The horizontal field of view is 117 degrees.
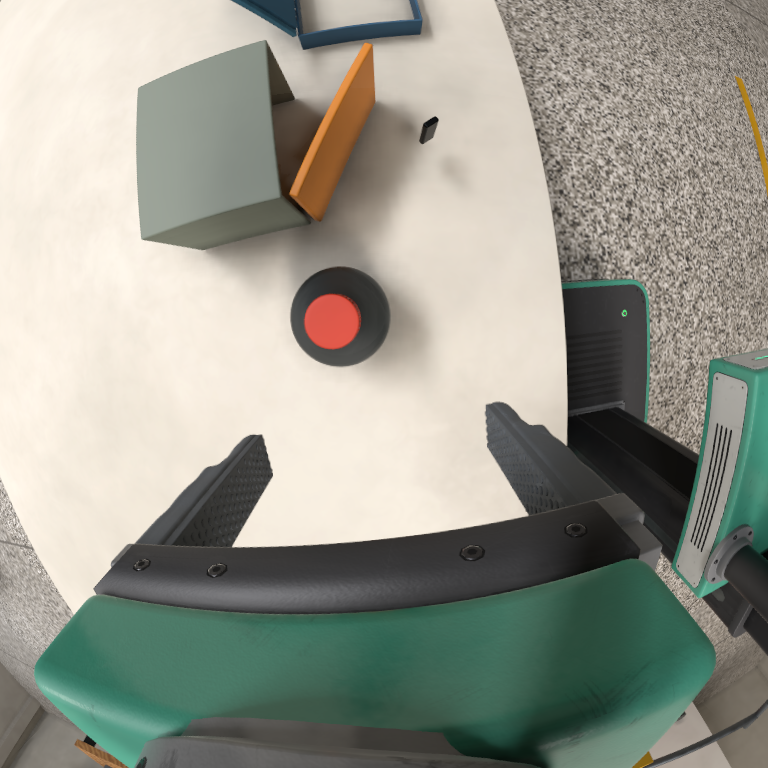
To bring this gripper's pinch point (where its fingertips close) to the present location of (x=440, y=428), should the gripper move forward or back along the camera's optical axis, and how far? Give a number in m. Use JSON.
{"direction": "forward", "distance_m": 0.239}

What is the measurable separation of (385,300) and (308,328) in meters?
0.07

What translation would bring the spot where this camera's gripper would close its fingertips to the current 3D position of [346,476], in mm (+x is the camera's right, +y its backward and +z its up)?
(-40, -254, -81)

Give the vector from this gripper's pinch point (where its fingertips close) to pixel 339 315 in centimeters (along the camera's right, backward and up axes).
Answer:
(-2.7, -7.9, 7.7)

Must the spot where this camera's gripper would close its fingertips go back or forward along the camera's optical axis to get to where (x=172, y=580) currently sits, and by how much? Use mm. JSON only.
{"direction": "back", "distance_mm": 122}

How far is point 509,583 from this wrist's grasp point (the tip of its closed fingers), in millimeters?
133

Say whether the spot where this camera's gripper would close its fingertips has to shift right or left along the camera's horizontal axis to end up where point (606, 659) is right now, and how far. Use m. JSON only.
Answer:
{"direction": "right", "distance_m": 0.033}

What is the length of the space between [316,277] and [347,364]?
3.03 inches

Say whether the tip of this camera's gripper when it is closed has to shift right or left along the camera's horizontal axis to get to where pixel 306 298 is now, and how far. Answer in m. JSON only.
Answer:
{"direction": "left", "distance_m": 0.058}

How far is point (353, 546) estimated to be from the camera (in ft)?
0.23

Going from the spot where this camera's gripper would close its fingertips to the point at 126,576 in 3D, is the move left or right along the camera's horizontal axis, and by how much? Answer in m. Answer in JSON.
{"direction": "left", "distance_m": 0.052}

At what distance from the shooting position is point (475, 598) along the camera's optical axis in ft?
0.17

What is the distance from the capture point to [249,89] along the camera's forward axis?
0.23m

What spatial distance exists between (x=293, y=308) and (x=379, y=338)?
76 mm

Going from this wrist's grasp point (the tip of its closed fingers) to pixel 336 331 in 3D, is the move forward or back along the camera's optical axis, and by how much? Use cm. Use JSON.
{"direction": "forward", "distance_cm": 8.2}

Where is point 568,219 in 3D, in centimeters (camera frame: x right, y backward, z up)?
(62.7, -109.5, 55.9)

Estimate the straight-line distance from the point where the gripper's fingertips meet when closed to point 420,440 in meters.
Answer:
0.25

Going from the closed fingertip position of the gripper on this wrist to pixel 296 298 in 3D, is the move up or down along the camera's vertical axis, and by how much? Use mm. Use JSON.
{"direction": "up", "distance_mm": 99}

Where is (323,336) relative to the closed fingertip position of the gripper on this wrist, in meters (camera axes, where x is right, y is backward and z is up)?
(-0.039, -0.083, 0.063)

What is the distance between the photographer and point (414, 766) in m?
0.02
